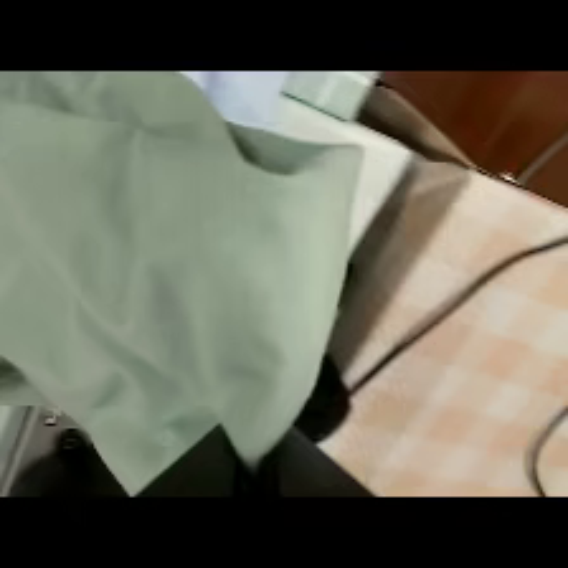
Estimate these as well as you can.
Pixel (x=483, y=394) lies at roughly fifty-two centimetres from the camera.
The distance from the camera to pixel (x=505, y=465) is fifty-seven centimetres.
Looking through the camera, pixel (x=538, y=384) is about fifty-three centimetres away.
